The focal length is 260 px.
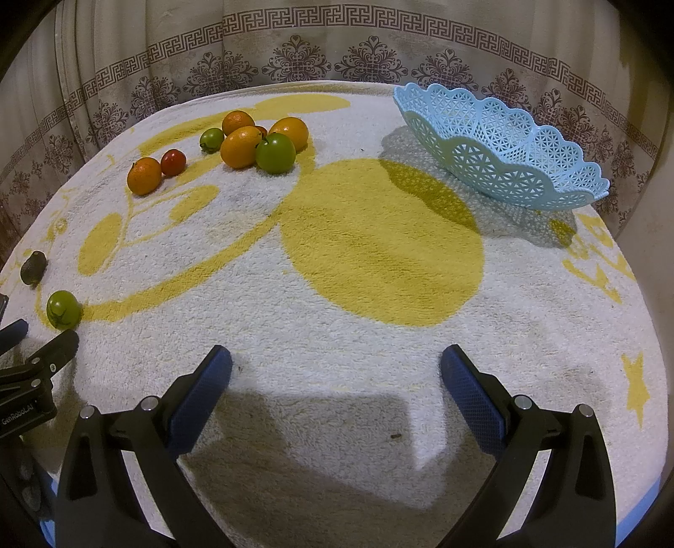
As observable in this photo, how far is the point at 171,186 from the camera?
0.648ft

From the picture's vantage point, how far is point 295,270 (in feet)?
0.45

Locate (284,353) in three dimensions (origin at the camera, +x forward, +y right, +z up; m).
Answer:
(0.110, -0.022, -0.034)

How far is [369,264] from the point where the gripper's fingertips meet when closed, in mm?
48

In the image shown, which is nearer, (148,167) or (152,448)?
(152,448)

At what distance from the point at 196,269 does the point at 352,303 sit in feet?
0.31

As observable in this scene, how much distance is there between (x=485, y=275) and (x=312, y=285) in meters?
0.10

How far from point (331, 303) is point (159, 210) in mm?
168

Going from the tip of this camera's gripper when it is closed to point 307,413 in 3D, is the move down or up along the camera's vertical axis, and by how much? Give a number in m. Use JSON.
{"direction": "down", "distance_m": 0.019}

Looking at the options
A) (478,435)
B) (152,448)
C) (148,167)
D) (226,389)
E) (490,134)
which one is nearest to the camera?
(152,448)

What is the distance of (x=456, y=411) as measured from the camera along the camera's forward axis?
0.09 meters

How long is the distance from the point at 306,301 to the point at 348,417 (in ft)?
0.19

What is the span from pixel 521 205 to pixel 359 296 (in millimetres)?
140

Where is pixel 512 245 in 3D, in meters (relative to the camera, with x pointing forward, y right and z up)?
(0.142, 0.117, 0.020)

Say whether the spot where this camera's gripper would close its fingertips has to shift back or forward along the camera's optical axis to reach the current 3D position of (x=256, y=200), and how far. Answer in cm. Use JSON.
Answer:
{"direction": "forward", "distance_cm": 4.8}

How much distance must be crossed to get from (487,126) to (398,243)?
0.760 ft

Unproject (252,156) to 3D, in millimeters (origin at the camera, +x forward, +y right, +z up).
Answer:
(199, -71, 103)

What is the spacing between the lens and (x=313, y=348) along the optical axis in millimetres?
112

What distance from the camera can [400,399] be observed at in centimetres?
9.7

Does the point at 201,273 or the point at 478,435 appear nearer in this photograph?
the point at 478,435

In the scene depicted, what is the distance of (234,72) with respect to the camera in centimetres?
38.4

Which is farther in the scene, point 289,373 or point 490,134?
point 490,134

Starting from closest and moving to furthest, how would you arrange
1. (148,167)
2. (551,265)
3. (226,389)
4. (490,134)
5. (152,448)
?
(152,448) < (226,389) < (551,265) < (148,167) < (490,134)

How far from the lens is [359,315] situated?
12.2 cm

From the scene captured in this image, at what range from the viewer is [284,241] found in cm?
15.2

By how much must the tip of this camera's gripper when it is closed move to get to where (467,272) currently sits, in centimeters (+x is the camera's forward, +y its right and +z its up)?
(0.4, 7.4, 3.9)

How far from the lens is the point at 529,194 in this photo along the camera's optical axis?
0.12 meters
